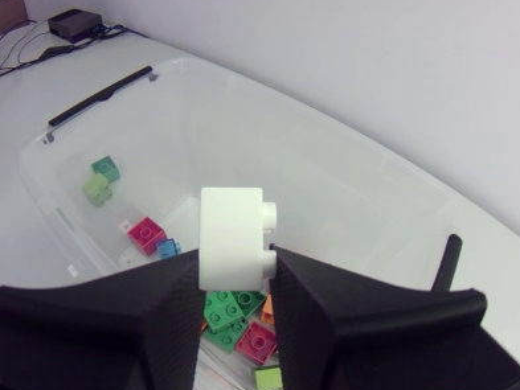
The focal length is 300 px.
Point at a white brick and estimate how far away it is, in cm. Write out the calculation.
Location: (230, 235)
Edges: (237, 188), (237, 291)
Size in pixels = 291 - 188 = 103 px
True size ≈ 3.3 cm
Depth = focal length * true size / size in pixels = 300 * 3.3 / 103 = 9.6 cm
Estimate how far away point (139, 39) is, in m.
0.73
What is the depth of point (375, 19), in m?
0.37
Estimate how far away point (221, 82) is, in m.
0.26
